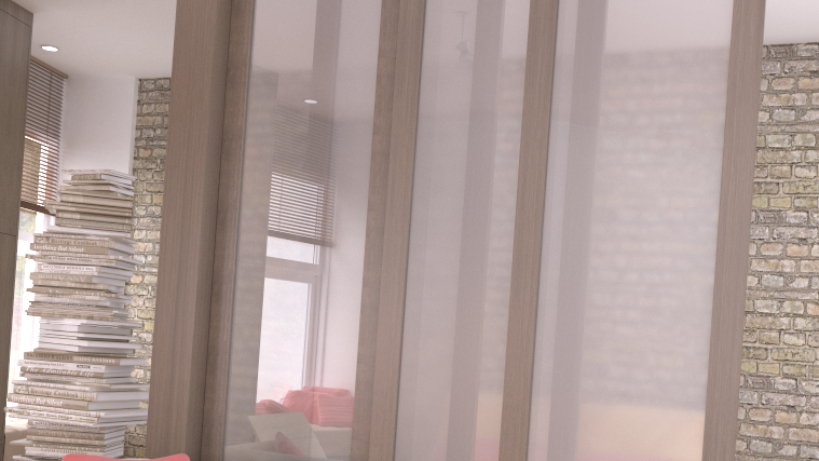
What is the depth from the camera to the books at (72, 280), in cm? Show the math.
Opposite edges: (30, 278), (126, 283)
Actual size across the view ≈ 50.7 cm
Size in the image = √((126 − 30)² + (283 − 278)²) = 96 px
Focal length ≈ 960 px
Depth = focal length × actual size / size in the image = 960 × 50.7 / 96 = 507.0 cm
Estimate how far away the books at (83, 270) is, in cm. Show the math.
Opposite edges: (36, 266), (132, 275)
Actual size across the view ≈ 50.7 cm
Size in the image = √((132 − 36)² + (275 − 266)²) = 96 px
Depth = focal length × actual size / size in the image = 960 × 50.7 / 96 = 507.0 cm
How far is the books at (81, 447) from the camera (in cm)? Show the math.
Opposite edges: (28, 444), (123, 446)
Actual size across the view ≈ 49.8 cm
Size in the image = √((123 − 28)² + (446 − 444)²) = 95 px
Depth = focal length × actual size / size in the image = 960 × 49.8 / 95 = 503.2 cm
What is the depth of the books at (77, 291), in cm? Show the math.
Opposite edges: (31, 288), (122, 294)
Actual size across the view ≈ 48.4 cm
Size in the image = √((122 − 31)² + (294 − 288)²) = 91 px
Depth = focal length × actual size / size in the image = 960 × 48.4 / 91 = 510.6 cm
